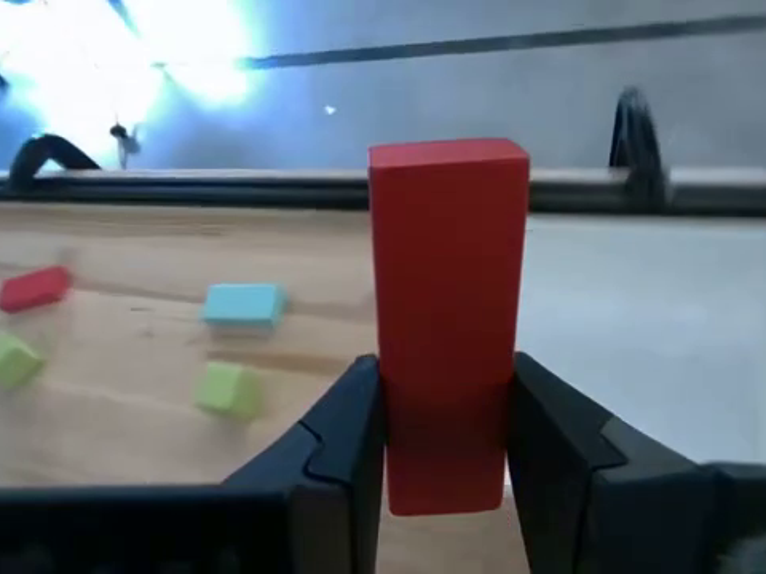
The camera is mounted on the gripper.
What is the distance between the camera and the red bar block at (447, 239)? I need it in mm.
roughly 82 mm
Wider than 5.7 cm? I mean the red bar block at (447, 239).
no
